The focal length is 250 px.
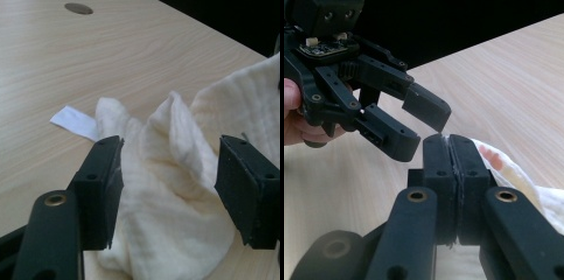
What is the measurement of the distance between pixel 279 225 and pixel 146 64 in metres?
0.327

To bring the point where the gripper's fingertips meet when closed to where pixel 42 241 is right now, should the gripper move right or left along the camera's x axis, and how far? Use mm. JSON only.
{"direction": "left", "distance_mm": 33}

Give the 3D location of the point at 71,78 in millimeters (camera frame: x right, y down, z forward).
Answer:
(-79, -71, 295)

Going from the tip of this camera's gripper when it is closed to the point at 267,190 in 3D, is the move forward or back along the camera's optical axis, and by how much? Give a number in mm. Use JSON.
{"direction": "back", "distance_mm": 47}

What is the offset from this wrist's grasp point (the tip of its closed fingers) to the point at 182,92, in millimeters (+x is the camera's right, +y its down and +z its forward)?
(44, -70, 220)

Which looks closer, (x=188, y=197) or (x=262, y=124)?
(x=262, y=124)

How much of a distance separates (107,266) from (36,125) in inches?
5.44

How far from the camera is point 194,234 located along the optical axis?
17.6 cm

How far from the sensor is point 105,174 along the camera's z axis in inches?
2.95

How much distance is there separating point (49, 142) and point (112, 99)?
0.077 m

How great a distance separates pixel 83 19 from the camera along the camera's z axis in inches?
16.61

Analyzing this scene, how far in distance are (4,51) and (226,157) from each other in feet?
1.001

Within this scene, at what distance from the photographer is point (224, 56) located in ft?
1.511

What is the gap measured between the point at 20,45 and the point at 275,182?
34.0 centimetres

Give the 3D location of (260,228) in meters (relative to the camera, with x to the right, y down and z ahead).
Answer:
(0.032, 0.023, 0.066)

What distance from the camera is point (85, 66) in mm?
321

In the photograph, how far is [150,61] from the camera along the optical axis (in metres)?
0.375

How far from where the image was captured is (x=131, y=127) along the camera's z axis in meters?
0.241

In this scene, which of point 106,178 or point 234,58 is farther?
point 234,58

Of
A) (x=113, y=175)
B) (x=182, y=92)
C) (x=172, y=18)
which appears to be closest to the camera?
(x=113, y=175)

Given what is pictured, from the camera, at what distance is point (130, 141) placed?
22.3cm

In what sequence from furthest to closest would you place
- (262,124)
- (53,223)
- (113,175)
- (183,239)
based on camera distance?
(183,239)
(262,124)
(113,175)
(53,223)

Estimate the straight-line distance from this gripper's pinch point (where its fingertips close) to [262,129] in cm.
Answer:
6.4

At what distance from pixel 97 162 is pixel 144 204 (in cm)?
10.7

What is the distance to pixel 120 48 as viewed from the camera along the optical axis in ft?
1.245

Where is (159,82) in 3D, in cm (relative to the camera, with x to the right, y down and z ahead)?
(2.6, -7.7, 33.8)

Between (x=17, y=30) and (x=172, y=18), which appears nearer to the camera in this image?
(x=17, y=30)
